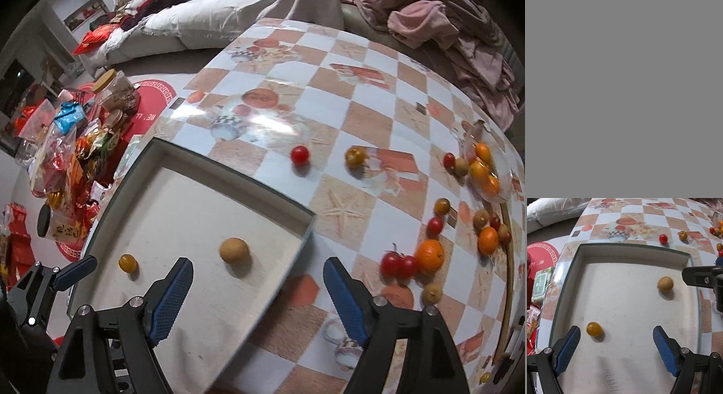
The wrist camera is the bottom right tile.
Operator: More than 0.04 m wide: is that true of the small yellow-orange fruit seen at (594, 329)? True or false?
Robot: false
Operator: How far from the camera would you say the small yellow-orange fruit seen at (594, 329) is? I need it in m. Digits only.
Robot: 0.152
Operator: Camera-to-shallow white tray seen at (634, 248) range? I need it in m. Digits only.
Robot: 0.191
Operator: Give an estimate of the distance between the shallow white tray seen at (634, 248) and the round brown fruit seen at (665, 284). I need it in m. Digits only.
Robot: 0.084
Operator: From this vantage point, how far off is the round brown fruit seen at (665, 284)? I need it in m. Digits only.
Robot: 0.163
